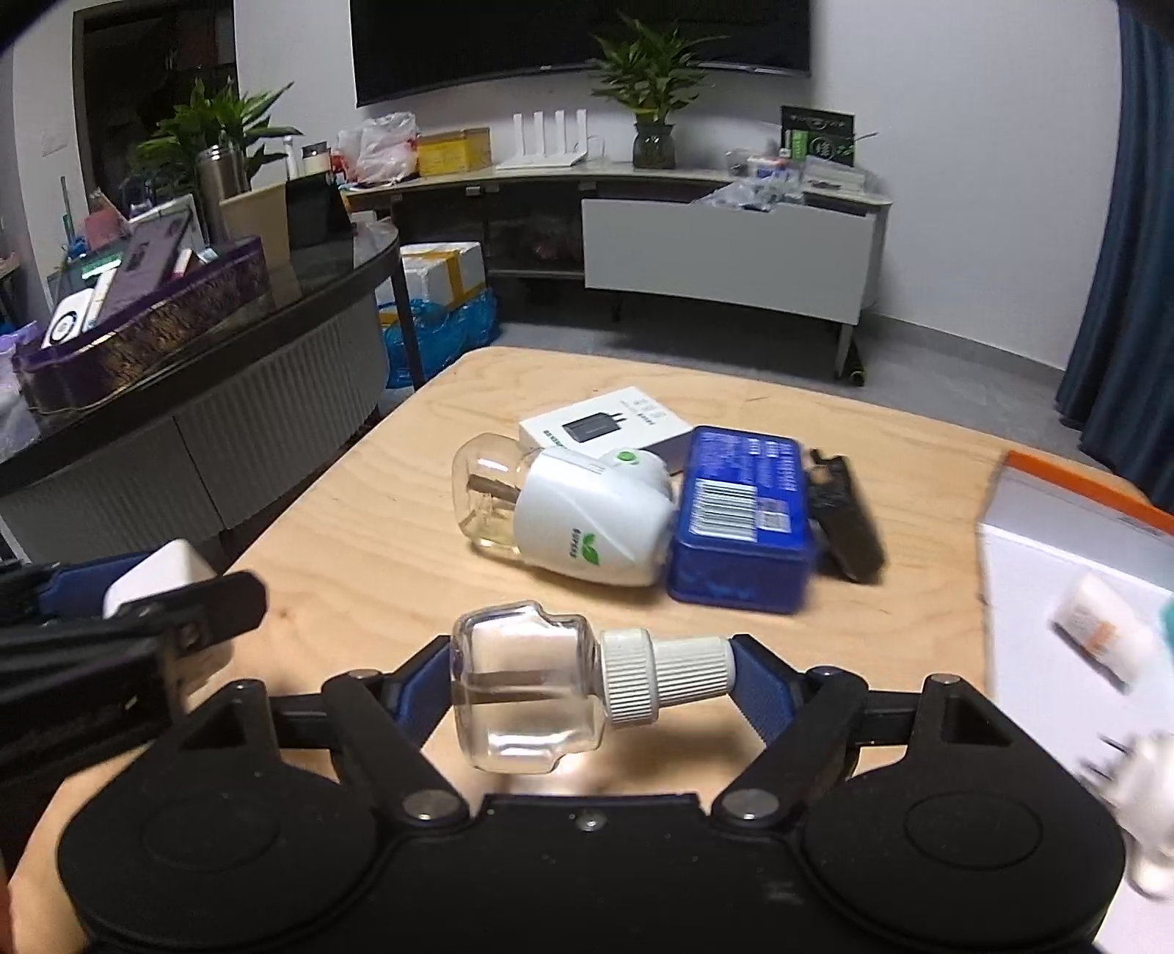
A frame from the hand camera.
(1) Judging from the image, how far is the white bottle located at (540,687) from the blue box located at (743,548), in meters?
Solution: Roughly 0.104 m in a straight line.
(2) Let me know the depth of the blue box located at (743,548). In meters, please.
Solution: I'd say 0.189 m.
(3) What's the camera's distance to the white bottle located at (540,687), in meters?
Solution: It's roughly 0.110 m from the lens.
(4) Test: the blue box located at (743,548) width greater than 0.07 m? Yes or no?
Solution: No.
